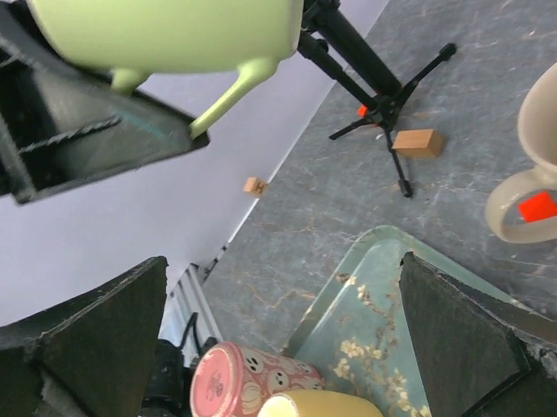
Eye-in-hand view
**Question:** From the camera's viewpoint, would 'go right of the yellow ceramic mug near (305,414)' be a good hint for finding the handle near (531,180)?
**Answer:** yes

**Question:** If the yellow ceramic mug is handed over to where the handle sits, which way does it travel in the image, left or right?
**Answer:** right

